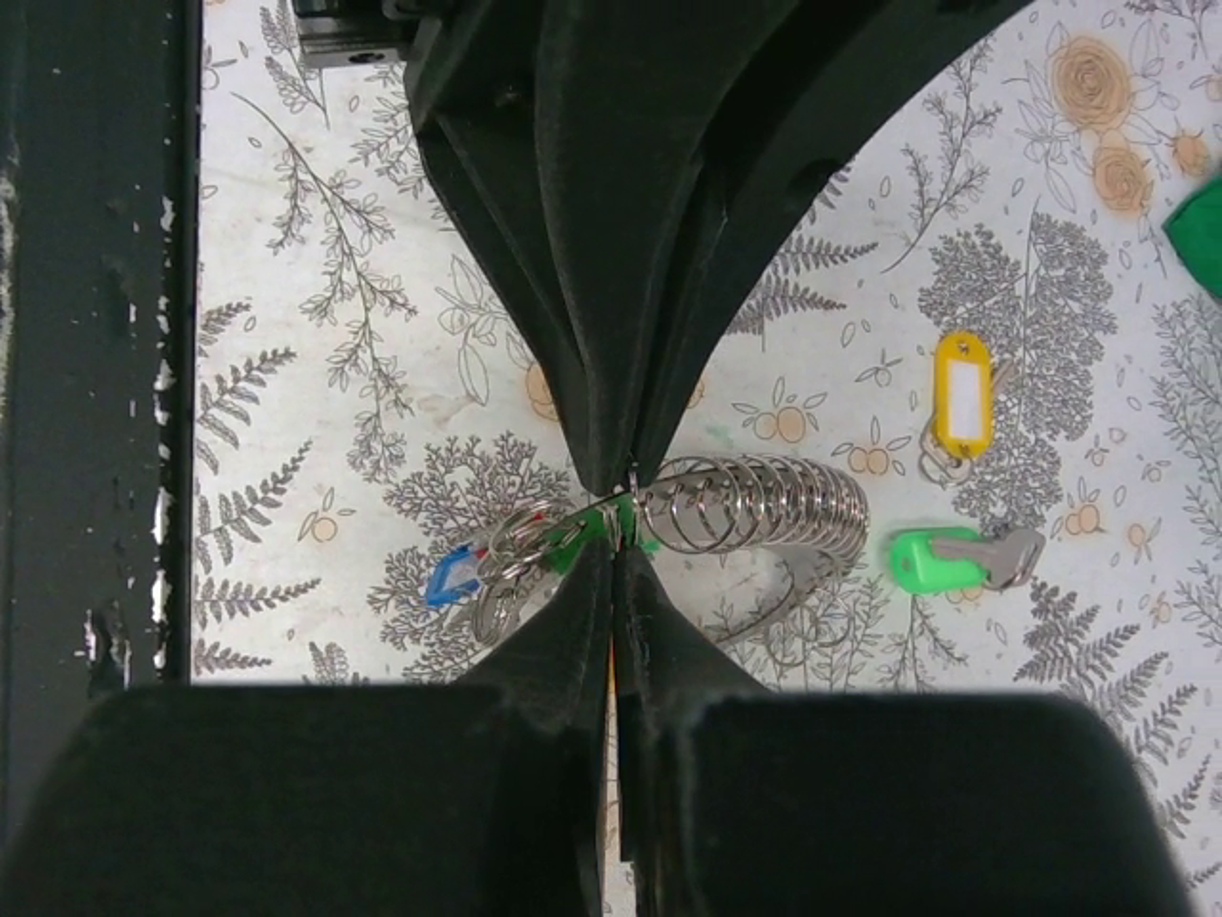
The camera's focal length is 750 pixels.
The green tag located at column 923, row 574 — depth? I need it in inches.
About 10.3 in.
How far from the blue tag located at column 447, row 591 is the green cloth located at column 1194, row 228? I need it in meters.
The distance is about 0.327 m.
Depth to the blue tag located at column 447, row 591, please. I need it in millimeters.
Approximately 227 mm.
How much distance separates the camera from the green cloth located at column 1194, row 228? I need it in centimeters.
Maybe 30.2 cm.
